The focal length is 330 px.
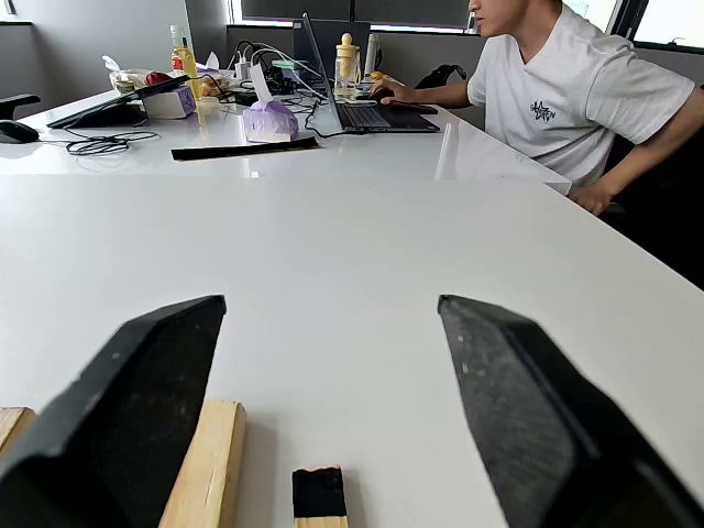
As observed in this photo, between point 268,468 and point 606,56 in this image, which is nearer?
point 268,468

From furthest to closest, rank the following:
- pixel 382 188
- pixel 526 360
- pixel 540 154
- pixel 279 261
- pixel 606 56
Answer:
pixel 540 154
pixel 606 56
pixel 382 188
pixel 279 261
pixel 526 360

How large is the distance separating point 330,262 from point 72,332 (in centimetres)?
21.9

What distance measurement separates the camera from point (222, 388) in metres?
0.22

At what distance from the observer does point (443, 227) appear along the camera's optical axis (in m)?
0.41

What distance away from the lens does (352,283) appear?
31.4 centimetres

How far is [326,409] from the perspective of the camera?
0.21 m

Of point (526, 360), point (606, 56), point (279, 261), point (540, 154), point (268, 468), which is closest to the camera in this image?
point (526, 360)

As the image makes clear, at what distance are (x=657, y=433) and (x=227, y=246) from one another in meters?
0.38

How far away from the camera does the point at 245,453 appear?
0.610 ft

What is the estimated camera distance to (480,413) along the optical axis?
3.01 inches

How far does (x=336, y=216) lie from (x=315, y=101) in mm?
803

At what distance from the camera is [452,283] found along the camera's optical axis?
0.32 m

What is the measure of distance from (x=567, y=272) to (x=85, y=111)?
37.74 inches

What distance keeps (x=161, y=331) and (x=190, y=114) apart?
97.5cm

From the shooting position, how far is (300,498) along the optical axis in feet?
0.52

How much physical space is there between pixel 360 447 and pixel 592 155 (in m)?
0.98

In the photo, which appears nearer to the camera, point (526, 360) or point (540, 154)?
point (526, 360)

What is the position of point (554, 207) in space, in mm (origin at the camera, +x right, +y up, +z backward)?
(296, 107, -468)

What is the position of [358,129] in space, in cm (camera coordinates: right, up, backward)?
(3.3, 35.8, -77.4)

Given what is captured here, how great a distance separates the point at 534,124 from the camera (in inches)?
33.26

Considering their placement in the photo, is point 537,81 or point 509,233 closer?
point 509,233

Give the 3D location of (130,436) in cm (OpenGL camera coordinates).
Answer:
(-3.8, -2.7, -6.0)
